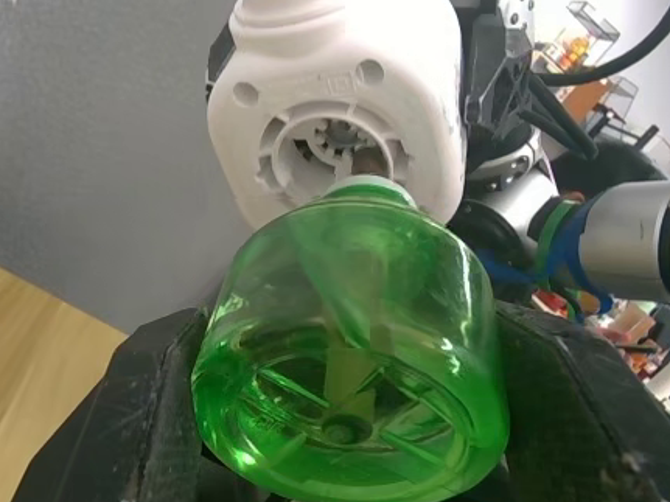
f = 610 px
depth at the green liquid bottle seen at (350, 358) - 79 mm.
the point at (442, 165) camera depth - 122 mm.
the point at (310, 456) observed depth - 90 mm.
